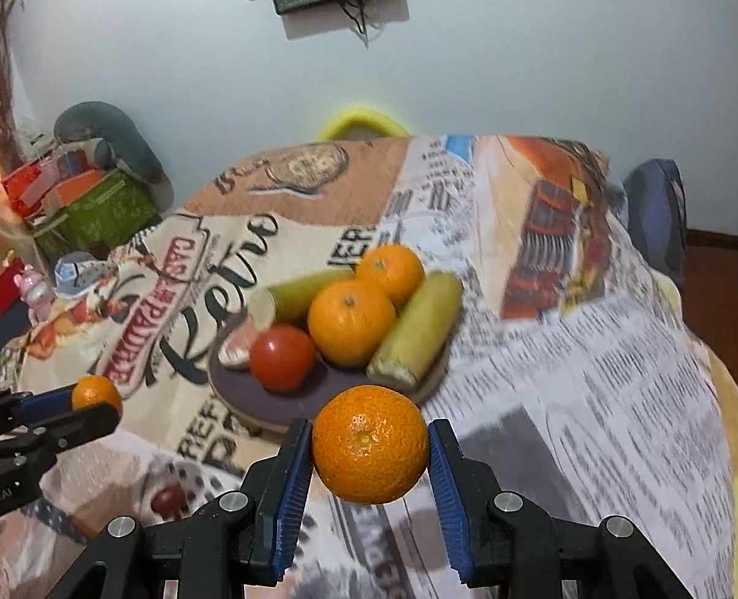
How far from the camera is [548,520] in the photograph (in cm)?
6.3

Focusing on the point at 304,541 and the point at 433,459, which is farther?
the point at 304,541

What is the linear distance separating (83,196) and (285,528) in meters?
1.59

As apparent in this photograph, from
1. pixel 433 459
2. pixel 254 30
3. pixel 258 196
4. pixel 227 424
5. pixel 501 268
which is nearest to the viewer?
pixel 433 459

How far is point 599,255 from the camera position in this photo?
1.130 ft

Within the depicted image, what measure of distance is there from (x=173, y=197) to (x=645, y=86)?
1950mm

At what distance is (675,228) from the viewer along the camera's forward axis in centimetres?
94.7

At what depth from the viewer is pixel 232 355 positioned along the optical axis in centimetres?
28.2

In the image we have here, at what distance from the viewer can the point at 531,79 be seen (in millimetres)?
1016

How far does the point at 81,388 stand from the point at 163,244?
1.175 ft

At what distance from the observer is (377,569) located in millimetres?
170

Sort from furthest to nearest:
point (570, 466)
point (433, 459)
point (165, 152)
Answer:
point (165, 152) → point (570, 466) → point (433, 459)

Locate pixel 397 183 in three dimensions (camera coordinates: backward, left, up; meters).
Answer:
(-0.512, -0.039, 0.163)

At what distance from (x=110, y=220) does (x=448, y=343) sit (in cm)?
151.7

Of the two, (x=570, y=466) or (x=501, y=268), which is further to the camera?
(x=501, y=268)

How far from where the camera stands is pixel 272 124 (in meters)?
1.27

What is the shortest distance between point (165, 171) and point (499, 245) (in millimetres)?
1562

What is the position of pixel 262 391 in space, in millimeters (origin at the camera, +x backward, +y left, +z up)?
(-270, 80, -68)

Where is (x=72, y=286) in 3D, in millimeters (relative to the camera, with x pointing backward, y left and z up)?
(-609, 611, 45)

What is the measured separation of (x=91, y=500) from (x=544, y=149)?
0.67 meters

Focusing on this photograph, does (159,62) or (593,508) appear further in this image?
(159,62)

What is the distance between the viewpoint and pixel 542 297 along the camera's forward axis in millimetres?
312

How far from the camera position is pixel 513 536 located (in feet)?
0.20
